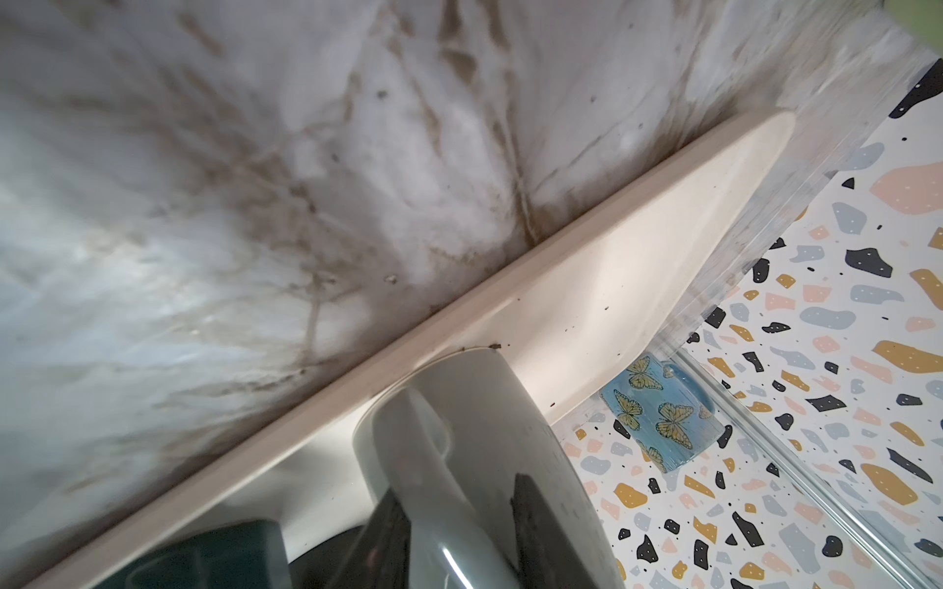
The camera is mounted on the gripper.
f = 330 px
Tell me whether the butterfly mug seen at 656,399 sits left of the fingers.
no
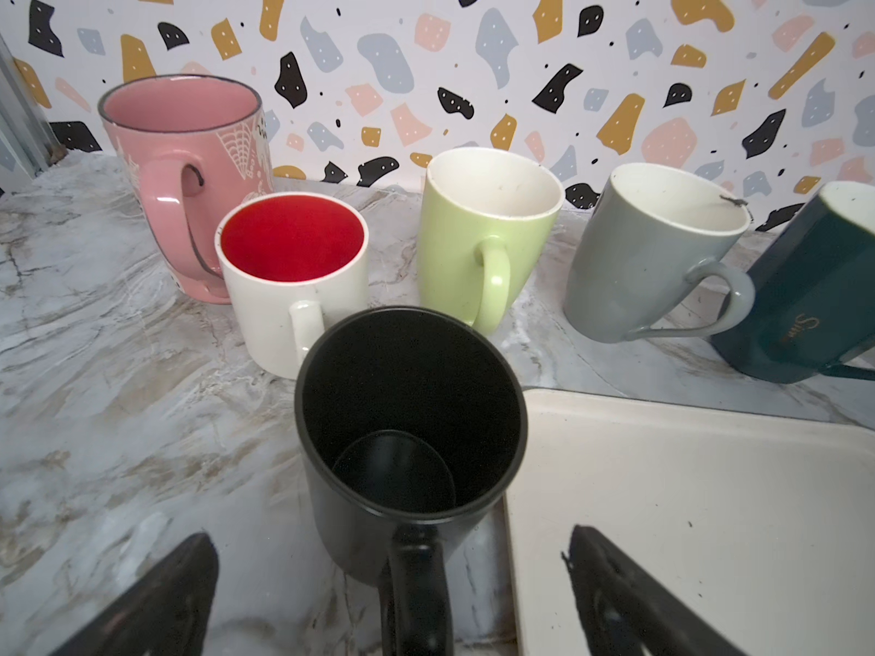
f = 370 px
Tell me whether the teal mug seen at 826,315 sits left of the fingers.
no
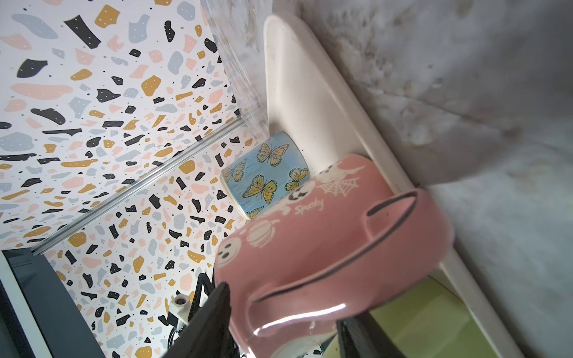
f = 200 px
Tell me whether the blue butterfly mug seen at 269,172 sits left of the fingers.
yes
